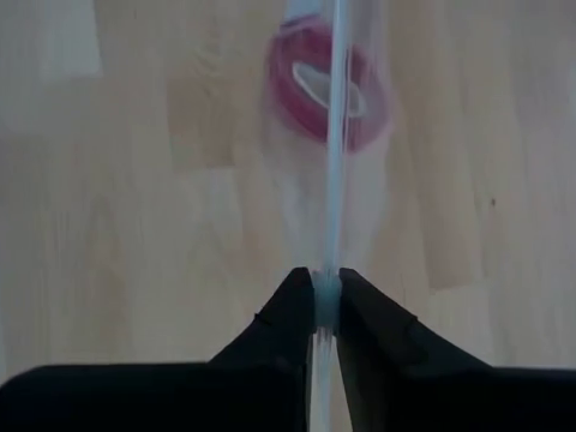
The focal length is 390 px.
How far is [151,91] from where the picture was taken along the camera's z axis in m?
0.271

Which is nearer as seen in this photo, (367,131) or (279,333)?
(279,333)

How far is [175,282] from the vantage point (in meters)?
0.270

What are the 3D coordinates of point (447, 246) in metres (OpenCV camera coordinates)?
(0.115, 0.022, 0.282)

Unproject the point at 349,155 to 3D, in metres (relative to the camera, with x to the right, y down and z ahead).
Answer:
(0.044, -0.043, 0.279)

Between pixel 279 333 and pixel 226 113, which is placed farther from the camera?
pixel 226 113

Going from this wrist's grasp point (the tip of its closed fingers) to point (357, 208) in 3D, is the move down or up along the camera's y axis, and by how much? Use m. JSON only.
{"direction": "up", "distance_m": 0.025}

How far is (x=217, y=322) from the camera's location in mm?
272

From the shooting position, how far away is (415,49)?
28.2 cm

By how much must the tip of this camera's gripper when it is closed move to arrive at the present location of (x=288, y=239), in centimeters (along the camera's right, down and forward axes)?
(-0.9, -0.3, 16.6)

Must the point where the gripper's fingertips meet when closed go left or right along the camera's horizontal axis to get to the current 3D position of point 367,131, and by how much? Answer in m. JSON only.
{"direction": "right", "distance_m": 0.047}

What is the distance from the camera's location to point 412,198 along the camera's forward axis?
0.281 meters

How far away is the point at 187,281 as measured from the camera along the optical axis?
0.271m

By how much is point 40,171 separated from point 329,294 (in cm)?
25.4

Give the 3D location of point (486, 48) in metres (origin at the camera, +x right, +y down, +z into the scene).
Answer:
(0.146, -0.123, 0.285)

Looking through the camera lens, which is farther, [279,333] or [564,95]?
[564,95]

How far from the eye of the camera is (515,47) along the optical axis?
0.287 meters

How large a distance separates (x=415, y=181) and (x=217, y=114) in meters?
0.149

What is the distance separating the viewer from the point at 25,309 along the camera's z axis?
0.866 feet

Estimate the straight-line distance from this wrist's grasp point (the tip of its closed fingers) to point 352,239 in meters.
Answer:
0.173

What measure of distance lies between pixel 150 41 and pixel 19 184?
134 mm

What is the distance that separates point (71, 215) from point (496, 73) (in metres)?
0.321

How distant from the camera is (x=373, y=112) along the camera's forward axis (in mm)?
280

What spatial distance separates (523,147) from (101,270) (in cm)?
31.6

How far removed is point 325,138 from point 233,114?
0.067 metres
